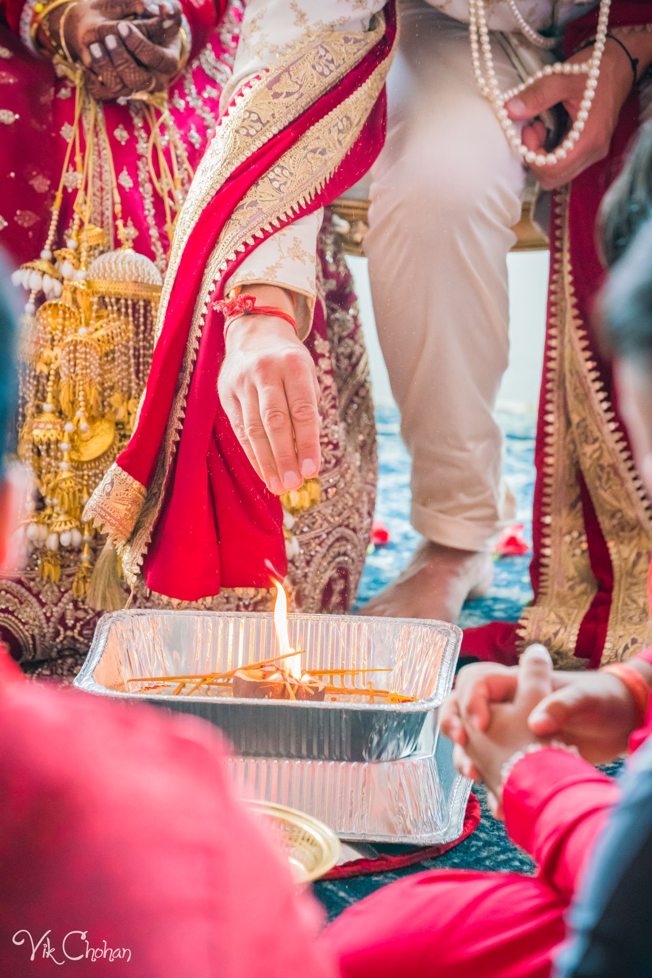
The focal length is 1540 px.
Give an estimate of the distance between the spot at pixel (166, 652) and the wooden stick @ (213, 674). Use a full sentence.

From the spot at pixel (166, 652) to the wooden stick @ (213, 674) it is 4 centimeters.

Between the spot at pixel (156, 35) and the gold tassel with threads @ (86, 356), how far is it? Use a full sentence.

The vector from the gold tassel with threads @ (86, 356) to the spot at pixel (156, 35) has a length of 30 centimeters.

Check: the gold tassel with threads @ (86, 356) nearer than 200 centimeters to camera? (Y/N)

Y.

Calculate the distance from the spot at pixel (35, 422) to the spot at pixel (460, 164). Use a full sentence.

Measured in 3D, the distance from the spot at pixel (35, 422) to the spot at pixel (460, 164) is 46 centimeters.

What's the camera's distance to the wooden stick @ (213, 674)? Tell me briefly.

The depth of the wooden stick @ (213, 674) is 125 centimeters.

What depth does the camera see the spot at pixel (35, 422) at? Use a full sentence.

The camera sees the spot at pixel (35, 422) at a depth of 141 centimeters.

